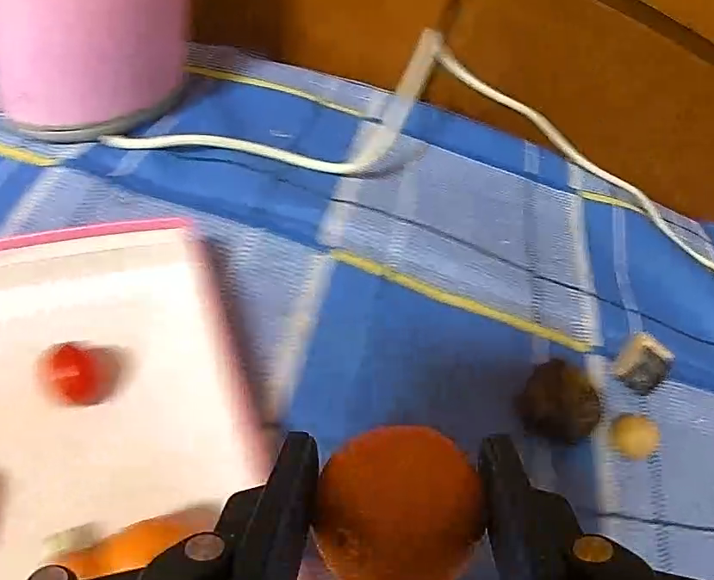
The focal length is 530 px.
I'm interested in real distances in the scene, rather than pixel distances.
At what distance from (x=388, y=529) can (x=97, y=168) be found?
0.279 m

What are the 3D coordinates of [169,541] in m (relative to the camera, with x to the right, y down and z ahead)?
(-0.058, 0.076, 0.141)

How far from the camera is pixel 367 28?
41.3 cm

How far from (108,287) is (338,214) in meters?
0.138

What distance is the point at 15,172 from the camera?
0.882 feet

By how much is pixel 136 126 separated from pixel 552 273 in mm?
292

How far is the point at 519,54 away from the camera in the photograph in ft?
1.328

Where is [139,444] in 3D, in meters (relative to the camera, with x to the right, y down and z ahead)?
(-0.086, 0.060, 0.190)

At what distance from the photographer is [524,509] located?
82 millimetres

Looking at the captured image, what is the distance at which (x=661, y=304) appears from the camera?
345 millimetres

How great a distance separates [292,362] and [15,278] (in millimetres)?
140

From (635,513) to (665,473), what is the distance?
40 millimetres

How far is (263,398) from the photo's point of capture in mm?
221

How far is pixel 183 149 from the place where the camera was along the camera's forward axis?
314mm

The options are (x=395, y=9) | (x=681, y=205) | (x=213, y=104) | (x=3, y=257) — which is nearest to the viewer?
(x=3, y=257)

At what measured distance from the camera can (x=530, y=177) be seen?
1.300 ft

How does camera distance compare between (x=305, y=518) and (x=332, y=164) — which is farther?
(x=332, y=164)

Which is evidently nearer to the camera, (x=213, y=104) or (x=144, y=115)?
(x=144, y=115)

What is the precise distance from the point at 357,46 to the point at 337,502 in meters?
0.413

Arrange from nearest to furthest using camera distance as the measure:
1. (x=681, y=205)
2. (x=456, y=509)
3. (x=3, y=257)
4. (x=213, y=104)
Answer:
(x=456, y=509)
(x=3, y=257)
(x=213, y=104)
(x=681, y=205)

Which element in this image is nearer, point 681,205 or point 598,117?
point 598,117

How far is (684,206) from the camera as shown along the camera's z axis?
464mm

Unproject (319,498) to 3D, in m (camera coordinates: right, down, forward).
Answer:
(-0.008, 0.042, 0.101)
